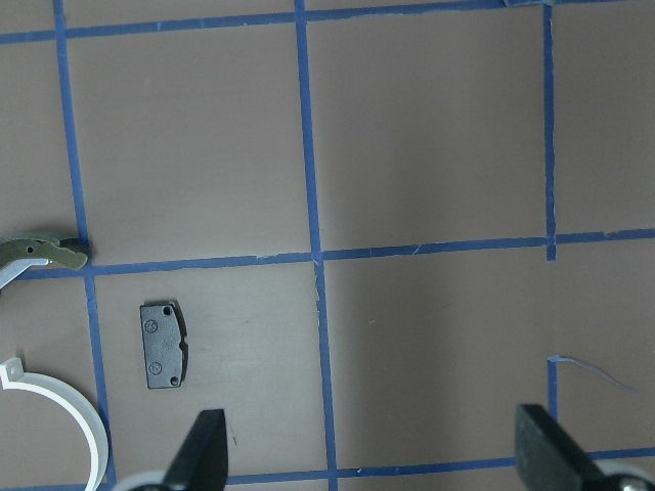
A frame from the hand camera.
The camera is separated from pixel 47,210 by 48.9 cm.
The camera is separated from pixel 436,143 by 48.3 cm.
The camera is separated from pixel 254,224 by 49.1 cm.
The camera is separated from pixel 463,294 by 49.8 cm.
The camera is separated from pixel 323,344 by 50.4 cm.
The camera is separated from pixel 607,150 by 48.4 cm.
